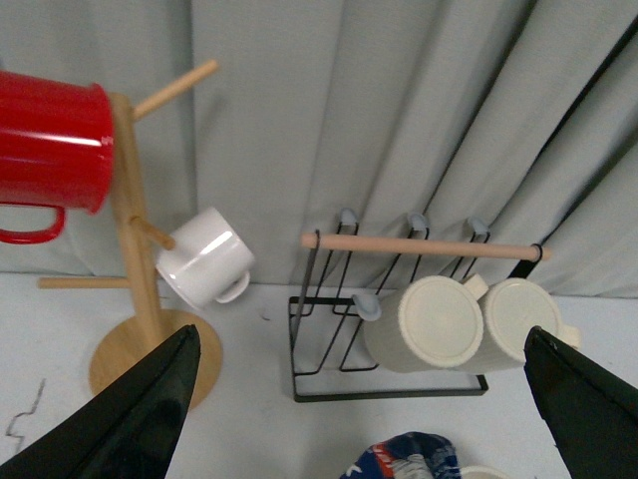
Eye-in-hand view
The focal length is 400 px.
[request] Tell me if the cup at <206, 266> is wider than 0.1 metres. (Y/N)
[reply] N
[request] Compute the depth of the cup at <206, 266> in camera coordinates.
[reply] Close to 322 millimetres.
